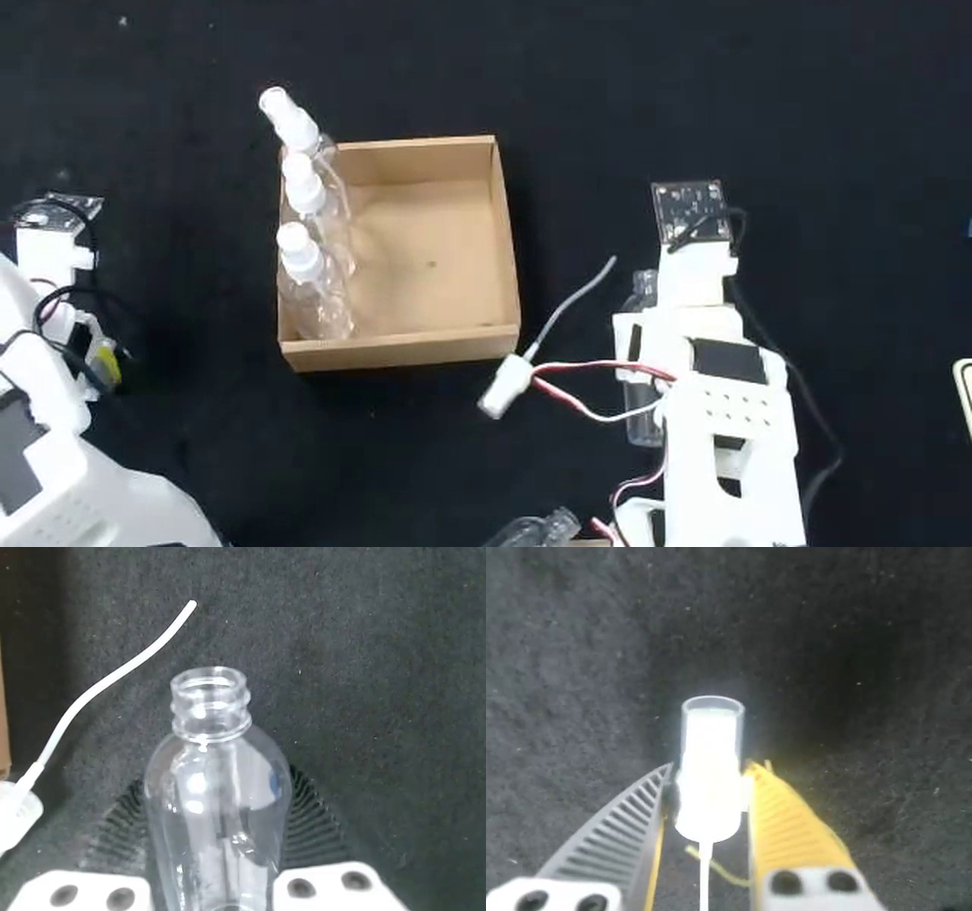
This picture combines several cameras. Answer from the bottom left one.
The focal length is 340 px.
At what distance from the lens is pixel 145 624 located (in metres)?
0.148

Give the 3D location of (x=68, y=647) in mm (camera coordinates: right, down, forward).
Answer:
(-72, -33, 147)

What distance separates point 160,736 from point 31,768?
0.053 meters

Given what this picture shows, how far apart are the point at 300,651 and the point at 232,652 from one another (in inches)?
1.19

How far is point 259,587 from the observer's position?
0.149 meters

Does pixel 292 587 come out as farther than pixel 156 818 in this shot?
Yes

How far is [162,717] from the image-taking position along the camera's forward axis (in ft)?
0.494

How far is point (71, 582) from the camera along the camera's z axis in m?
0.146

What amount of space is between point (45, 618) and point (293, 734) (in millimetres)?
117

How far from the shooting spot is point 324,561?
150mm

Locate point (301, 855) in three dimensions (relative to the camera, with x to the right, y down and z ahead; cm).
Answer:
(1.6, 3.4, 8.8)

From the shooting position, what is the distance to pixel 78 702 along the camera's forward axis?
14.5 centimetres

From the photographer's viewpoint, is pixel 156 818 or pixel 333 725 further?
pixel 333 725

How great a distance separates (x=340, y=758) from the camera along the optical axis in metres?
0.156

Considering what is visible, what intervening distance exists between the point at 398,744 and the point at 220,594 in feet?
0.340

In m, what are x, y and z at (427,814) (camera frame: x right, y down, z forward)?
(0.087, 0.041, 0.159)

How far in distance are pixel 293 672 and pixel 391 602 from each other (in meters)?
0.053

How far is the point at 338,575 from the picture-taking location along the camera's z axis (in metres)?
0.151

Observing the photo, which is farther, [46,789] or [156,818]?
[46,789]

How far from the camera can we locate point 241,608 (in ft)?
0.491

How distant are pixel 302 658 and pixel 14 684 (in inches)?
4.90
